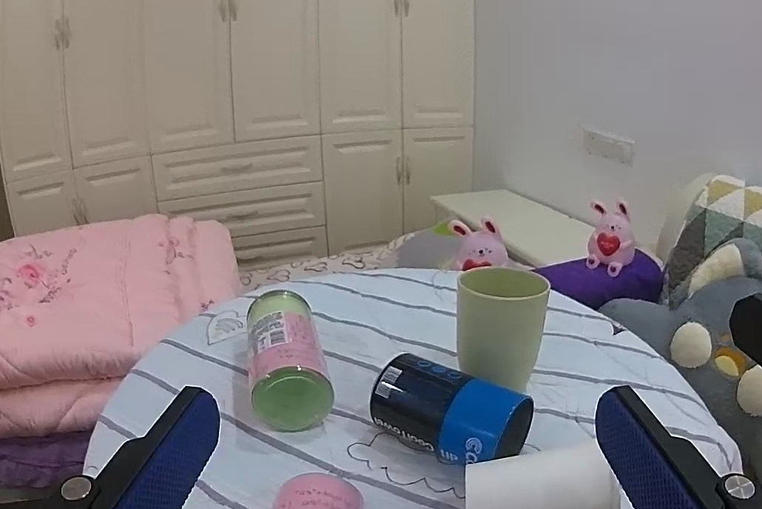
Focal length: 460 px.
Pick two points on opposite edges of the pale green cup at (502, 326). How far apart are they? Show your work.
Physical span ≈ 7.2 cm
Edge pixels: (457, 319), (542, 334)
Span in the image = √((542 - 457)² + (334 - 319)²) = 86 px
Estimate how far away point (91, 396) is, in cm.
71.6
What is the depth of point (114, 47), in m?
1.535
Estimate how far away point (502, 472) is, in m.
0.239
